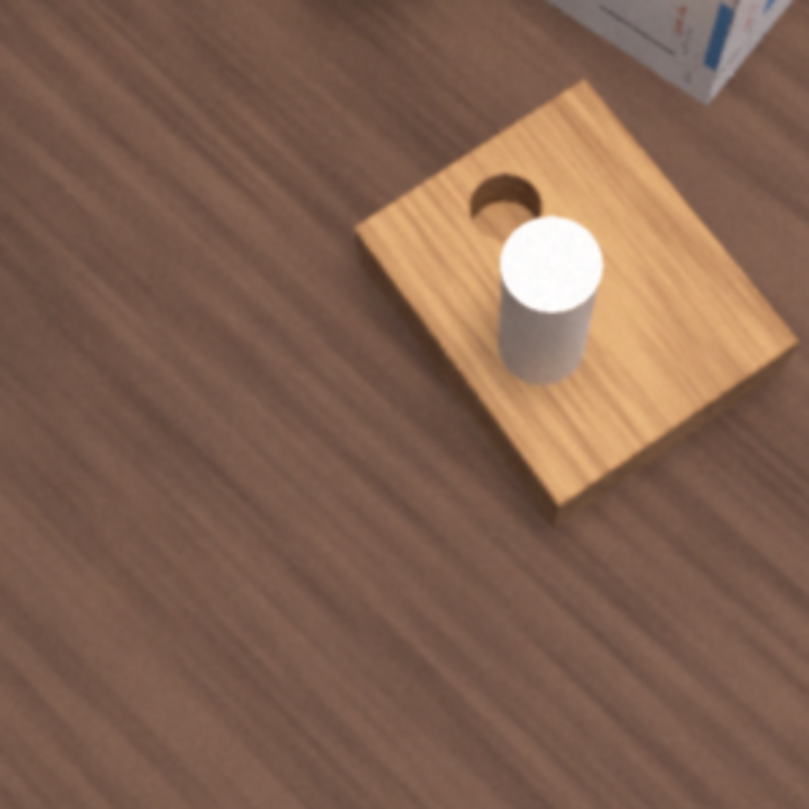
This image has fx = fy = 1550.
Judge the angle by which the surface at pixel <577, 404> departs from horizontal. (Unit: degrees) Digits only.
0
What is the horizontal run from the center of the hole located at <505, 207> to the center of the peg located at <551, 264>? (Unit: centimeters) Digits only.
3
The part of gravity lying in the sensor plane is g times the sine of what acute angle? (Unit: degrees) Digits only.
17
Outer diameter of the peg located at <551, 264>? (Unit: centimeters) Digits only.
2
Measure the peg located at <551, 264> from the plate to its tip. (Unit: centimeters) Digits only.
5
